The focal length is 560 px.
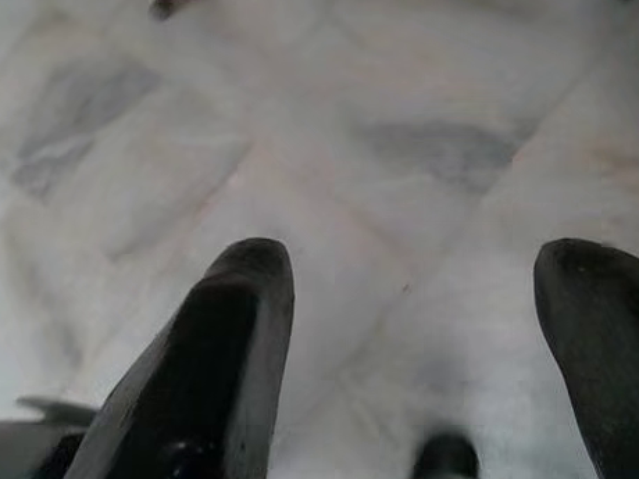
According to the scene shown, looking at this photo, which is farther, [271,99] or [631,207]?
[271,99]

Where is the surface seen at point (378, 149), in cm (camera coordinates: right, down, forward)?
(7.7, -11.7, 72.7)

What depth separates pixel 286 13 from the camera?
2.700ft

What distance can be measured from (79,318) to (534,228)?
1.965 ft

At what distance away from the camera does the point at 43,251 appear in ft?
2.68

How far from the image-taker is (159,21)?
0.85m

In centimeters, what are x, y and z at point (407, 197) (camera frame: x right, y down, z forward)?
(11.0, -5.1, 69.3)

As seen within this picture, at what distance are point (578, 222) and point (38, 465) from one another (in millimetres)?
575

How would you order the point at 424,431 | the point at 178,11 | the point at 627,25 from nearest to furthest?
the point at 424,431, the point at 627,25, the point at 178,11

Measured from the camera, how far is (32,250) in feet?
2.70

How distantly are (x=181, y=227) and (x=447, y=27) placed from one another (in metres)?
0.47

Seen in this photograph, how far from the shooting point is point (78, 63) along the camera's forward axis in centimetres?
86.6

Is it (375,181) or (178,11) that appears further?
(178,11)

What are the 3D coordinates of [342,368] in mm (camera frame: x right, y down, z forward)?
(27, 152, 665)

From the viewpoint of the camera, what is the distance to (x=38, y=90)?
0.87m

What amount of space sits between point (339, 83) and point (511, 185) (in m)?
0.28

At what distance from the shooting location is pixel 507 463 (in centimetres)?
60.5

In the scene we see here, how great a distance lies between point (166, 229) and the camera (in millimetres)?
770

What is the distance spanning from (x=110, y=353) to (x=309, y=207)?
32.1cm

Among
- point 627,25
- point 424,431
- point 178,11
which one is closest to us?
point 424,431

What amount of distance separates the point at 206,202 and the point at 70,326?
25.0 centimetres

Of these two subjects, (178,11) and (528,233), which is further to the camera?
(178,11)

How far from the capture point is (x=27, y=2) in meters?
0.91
